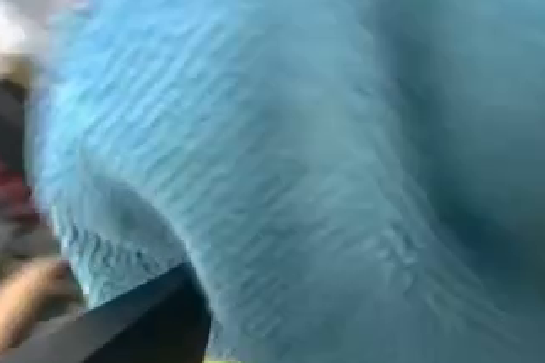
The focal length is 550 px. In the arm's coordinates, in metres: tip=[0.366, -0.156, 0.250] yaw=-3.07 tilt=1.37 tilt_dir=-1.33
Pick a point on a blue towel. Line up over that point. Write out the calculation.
Blue towel: pixel (407, 90)
Going straight down, the gripper lands at: (401, 294)
Gap right in the image: about 0.027 m
Gap up in the image: about -0.001 m
Image right, in the arm's axes = (cos(yaw), sin(yaw)) = (cos(-3.07), sin(-3.07)) = (-0.997, -0.072)
Image up, in the arm's axes = (-sin(yaw), cos(yaw)) = (0.072, -0.997)
Move = gap right * image right + gap up * image up = 0.027 * (-0.997, -0.072) + (-0.001) * (0.072, -0.997) = (-0.027, -0.001) m
Goal = tip + move = (0.366, -0.156) + (-0.027, -0.001) = (0.339, -0.157) m
Length of the move = sqrt((-0.027)^2 + (-0.001)^2) = 0.027 m
Lined up before the move (within 0.02 m)? 0.027 >= 0.02, so no
